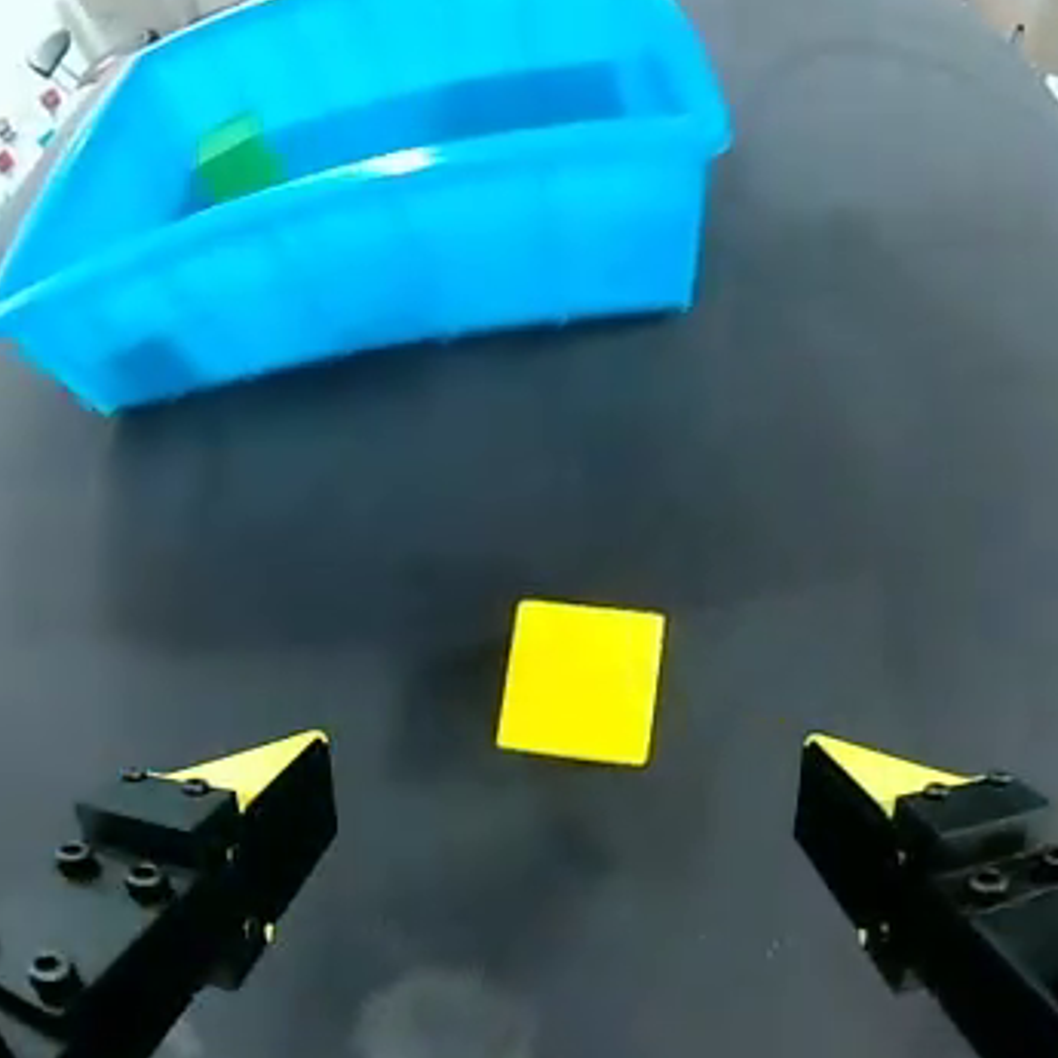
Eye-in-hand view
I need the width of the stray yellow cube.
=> Somewhere near 29mm.
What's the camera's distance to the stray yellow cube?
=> Around 124mm.
